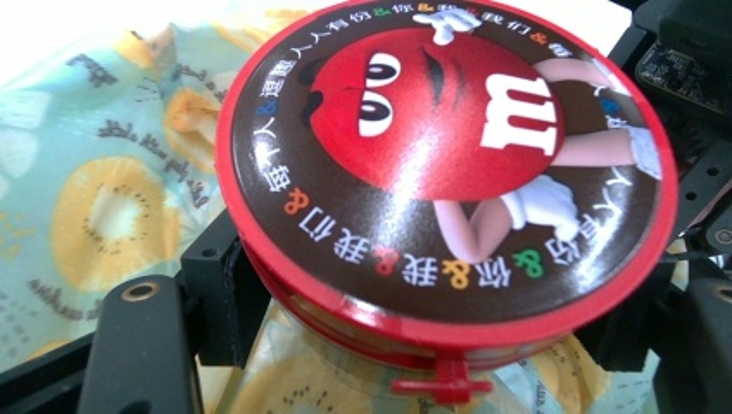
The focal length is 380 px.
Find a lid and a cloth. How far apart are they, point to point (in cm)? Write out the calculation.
Lid: at (446, 157), depth ≈ 6.4 cm
Cloth: at (111, 197), depth ≈ 12.9 cm
Offset in the image plane ≈ 10.2 cm
Depth offset = 12.9 − 6.4 = 6.5 cm
Total distance = √(offset in the image plane² + depth offset²) = √(10.2² + 6.5²) = 12.1 cm
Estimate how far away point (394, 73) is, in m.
0.073
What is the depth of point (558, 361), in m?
0.140
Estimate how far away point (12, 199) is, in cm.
9.9
